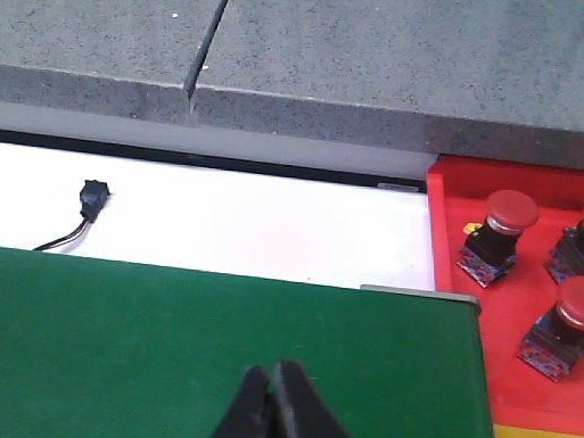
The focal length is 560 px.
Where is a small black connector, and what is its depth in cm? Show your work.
Position in the image: (95, 193)
Edges: (84, 217), (99, 182)
Span in the image = √((99 − 84)² + (217 − 182)²) = 38 px
True span ≈ 3.4 cm
Depth = focal length × true span ÷ span in the image = 560 × 3.4 ÷ 38 = 50.1 cm
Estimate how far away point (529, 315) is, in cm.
44.1
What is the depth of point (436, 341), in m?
0.348
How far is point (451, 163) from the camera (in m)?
0.493
